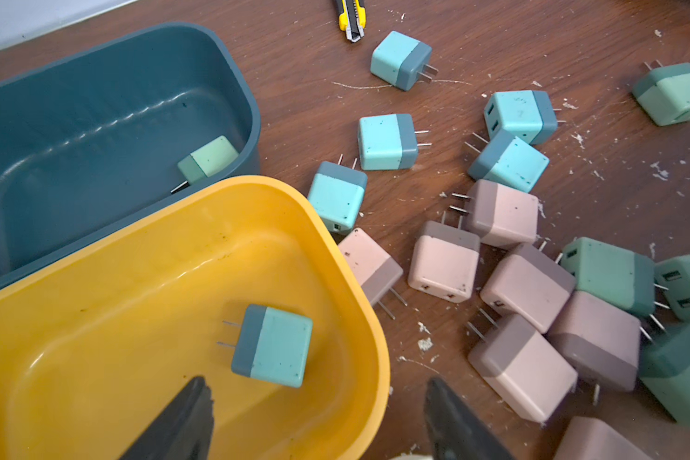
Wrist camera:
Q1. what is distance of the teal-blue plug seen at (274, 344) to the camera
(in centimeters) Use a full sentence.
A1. From the lens, the teal-blue plug seen at (274, 344) is about 19.5 centimeters away.

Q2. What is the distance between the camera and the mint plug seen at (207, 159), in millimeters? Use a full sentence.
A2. Measured from the camera, the mint plug seen at (207, 159) is 257 millimeters away.

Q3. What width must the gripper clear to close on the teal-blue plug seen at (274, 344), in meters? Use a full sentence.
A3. A grasp on the teal-blue plug seen at (274, 344) requires a jaw opening of about 0.044 meters.

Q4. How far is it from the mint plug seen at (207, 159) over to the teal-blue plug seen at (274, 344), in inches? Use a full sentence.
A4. A string stretched from the mint plug seen at (207, 159) to the teal-blue plug seen at (274, 344) would measure 5.7 inches.

